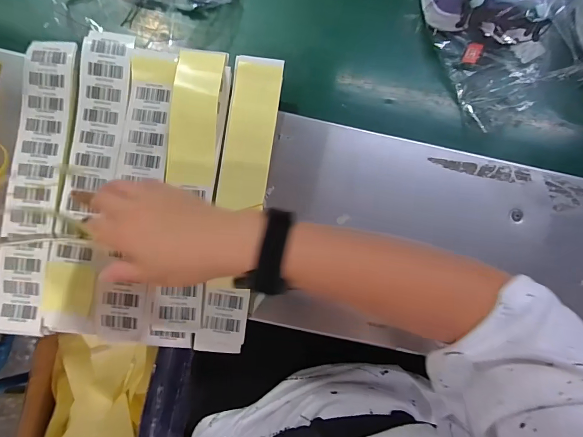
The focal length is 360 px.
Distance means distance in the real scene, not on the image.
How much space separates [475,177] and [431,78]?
139 mm

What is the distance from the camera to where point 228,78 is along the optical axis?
401 mm

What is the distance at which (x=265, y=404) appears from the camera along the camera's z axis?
407 millimetres

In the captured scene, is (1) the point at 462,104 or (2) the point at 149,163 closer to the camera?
(2) the point at 149,163

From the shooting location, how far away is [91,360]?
0.73 metres

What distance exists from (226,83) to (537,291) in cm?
35.3

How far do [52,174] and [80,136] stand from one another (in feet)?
0.17

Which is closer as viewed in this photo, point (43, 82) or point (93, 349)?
point (43, 82)

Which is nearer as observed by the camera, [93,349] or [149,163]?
[149,163]

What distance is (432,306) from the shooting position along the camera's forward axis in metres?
0.26

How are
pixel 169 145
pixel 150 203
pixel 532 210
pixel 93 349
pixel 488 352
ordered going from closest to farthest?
pixel 488 352
pixel 150 203
pixel 169 145
pixel 532 210
pixel 93 349

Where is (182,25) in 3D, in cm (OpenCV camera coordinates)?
(-13.6, -24.1, 44.4)

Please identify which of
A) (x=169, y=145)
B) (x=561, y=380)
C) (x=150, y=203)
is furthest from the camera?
(x=169, y=145)

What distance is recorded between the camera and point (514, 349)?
9.12 inches

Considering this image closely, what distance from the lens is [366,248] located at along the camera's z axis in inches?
11.15

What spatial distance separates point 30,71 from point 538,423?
544 mm

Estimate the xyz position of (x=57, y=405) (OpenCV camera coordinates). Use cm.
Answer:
(-46.6, 37.4, 70.8)

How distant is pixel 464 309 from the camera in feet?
0.83

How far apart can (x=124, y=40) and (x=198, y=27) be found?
9.4 centimetres

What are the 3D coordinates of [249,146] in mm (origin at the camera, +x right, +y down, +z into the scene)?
(-48, -82, 404)

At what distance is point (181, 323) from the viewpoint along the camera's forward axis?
38.0cm

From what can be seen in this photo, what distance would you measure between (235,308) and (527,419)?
266mm

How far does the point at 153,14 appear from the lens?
444 mm
